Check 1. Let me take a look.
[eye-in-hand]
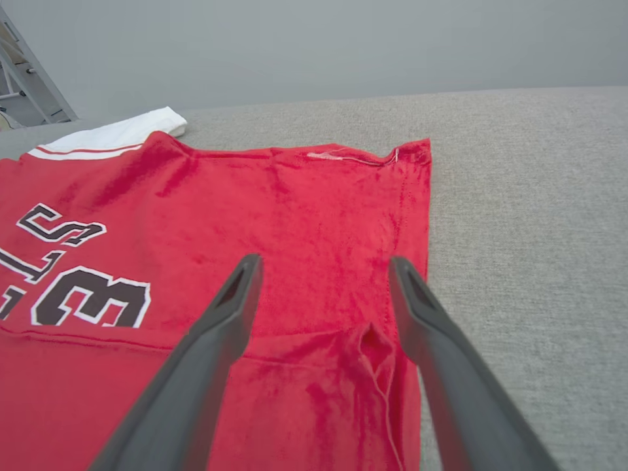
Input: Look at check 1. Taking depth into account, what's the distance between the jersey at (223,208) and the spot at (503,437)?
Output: roughly 7.9 inches
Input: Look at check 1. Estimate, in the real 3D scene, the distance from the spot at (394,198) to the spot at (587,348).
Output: roughly 4.8 inches
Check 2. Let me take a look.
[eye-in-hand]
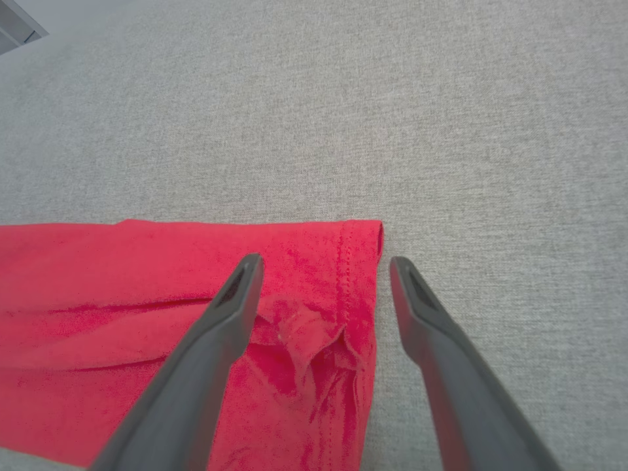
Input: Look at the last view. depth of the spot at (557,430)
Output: roughly 4.7 inches
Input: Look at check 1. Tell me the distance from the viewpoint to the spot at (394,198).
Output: roughly 8.1 inches
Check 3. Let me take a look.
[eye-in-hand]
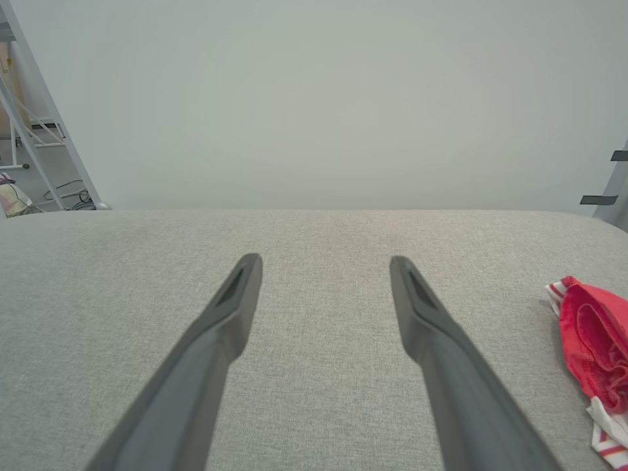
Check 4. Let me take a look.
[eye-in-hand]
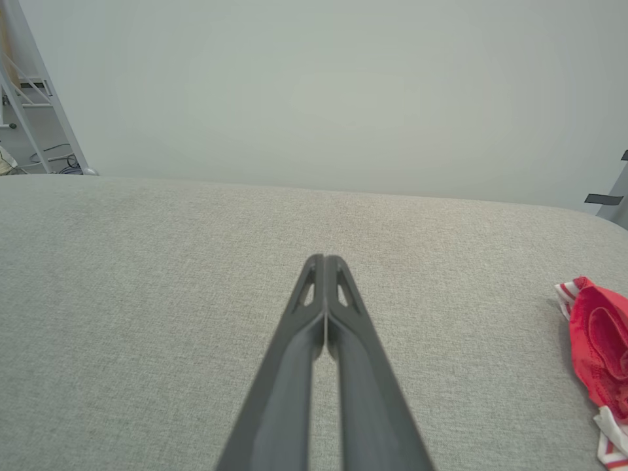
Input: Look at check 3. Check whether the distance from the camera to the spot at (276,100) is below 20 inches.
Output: no
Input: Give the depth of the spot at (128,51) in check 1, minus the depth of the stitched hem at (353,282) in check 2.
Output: 17.0 inches
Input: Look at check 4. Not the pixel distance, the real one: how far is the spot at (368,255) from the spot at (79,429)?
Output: roughly 10.8 inches
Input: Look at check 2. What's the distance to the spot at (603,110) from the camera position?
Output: roughly 6.0 inches
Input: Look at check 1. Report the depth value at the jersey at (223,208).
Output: roughly 8.8 inches
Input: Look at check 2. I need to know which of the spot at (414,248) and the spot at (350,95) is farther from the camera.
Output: the spot at (350,95)
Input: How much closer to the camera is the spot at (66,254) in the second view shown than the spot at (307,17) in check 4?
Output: 12.5 inches
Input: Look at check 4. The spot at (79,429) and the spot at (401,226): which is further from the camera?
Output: the spot at (401,226)
